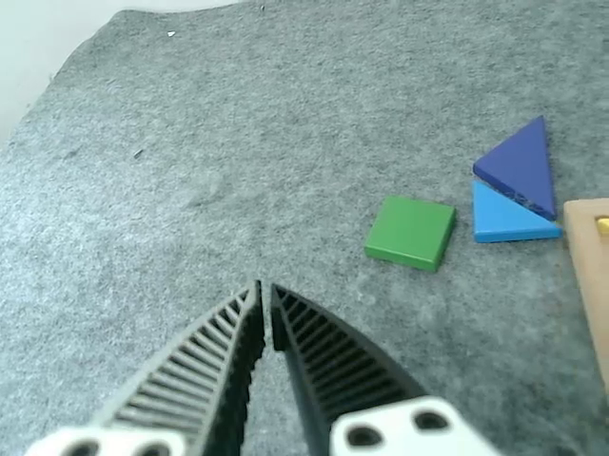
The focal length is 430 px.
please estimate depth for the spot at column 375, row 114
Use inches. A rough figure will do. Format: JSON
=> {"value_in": 11}
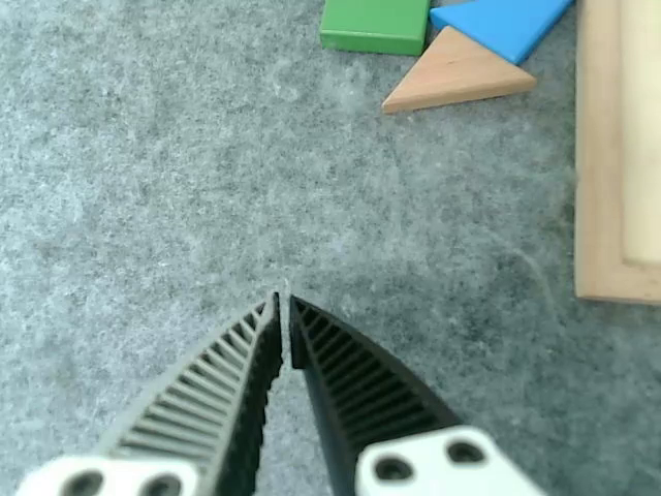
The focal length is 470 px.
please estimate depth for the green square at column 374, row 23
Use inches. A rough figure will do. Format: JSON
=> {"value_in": 4}
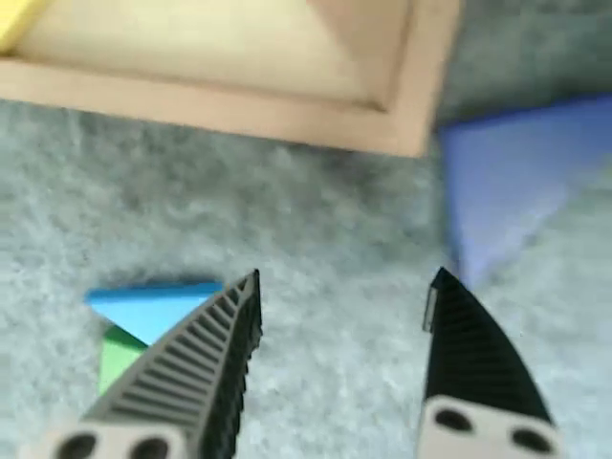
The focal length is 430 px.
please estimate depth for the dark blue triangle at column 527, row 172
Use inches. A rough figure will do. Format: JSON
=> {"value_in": 5}
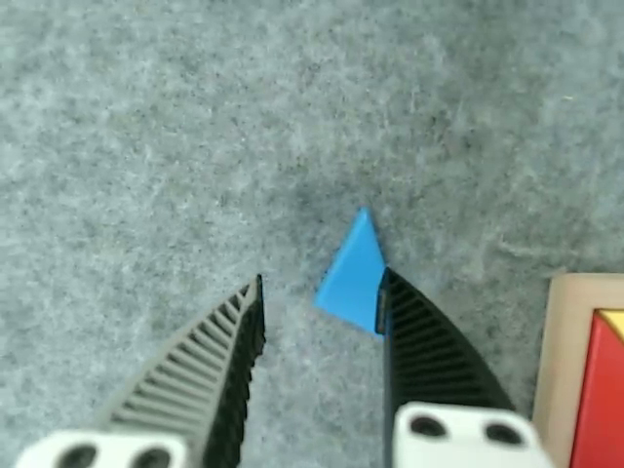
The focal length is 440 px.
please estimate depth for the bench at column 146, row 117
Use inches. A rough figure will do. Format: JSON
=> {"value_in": 5}
